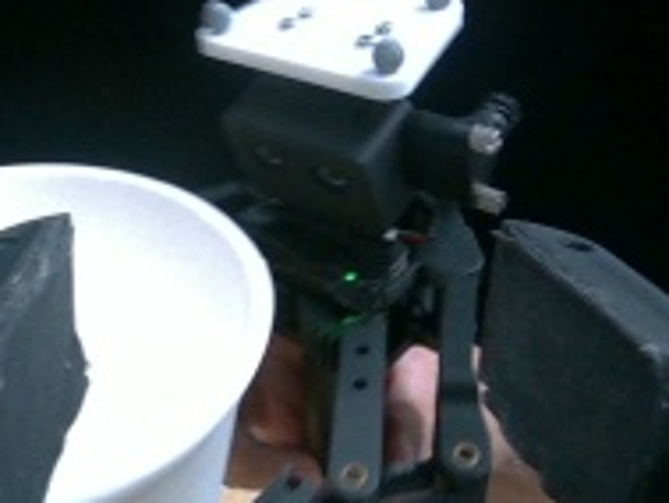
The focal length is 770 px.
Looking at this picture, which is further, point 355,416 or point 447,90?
point 447,90

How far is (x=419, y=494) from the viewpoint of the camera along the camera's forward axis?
155 millimetres

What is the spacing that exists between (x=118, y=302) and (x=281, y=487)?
0.164ft

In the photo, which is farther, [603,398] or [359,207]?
[359,207]

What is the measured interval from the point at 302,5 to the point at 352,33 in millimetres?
16

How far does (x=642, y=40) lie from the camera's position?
1.058 m

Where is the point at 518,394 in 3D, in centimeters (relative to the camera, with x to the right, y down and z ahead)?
(2.2, 1.7, 9.7)

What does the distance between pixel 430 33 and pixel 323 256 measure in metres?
0.058

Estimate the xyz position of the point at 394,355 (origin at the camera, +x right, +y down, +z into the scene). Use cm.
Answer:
(1.3, 2.5, 18.6)

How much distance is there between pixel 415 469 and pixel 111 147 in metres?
1.094

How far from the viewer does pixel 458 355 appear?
17.2cm

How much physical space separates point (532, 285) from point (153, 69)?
3.584 feet

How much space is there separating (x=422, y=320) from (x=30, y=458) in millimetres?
128

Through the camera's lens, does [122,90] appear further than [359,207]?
Yes

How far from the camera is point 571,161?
1.141m

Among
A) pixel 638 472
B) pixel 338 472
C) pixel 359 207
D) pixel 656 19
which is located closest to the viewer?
pixel 638 472

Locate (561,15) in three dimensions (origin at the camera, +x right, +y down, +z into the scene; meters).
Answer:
(0.286, -0.304, 1.048)

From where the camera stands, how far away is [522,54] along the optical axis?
107.5 centimetres

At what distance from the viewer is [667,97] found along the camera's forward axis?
43.07 inches

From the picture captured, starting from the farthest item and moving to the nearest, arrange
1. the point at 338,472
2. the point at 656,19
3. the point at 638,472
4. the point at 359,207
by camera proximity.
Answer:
the point at 656,19, the point at 359,207, the point at 338,472, the point at 638,472

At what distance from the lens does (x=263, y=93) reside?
0.183 meters

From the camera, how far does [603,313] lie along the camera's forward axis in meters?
0.082

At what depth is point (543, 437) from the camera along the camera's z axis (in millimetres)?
92
